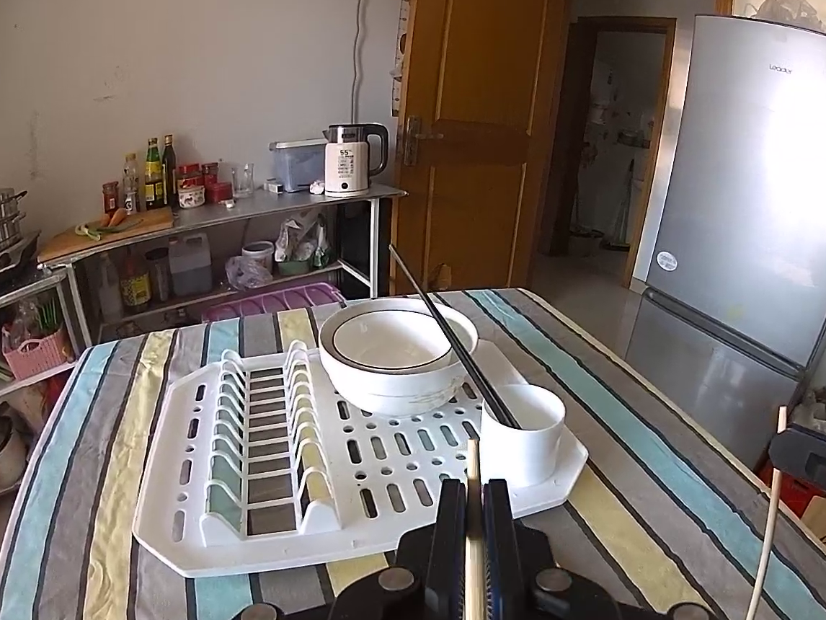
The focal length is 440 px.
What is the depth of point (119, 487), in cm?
30.0
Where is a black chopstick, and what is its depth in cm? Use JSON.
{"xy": [488, 394], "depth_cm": 36.4}
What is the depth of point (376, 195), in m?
1.333
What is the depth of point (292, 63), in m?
1.266
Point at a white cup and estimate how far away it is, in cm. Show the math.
Pixel: (524, 456)
Edge pixels: (481, 430), (558, 443)
Size in the image = √((558 − 481)² + (443 − 430)²) = 78 px
Physical size ≈ 6.3 cm
Distance = focal length × physical size ÷ size in the image = 440 × 6.3 ÷ 78 = 35.5 cm
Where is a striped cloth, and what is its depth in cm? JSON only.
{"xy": [664, 518], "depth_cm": 35.7}
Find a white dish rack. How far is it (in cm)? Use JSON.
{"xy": [267, 472], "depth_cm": 34.8}
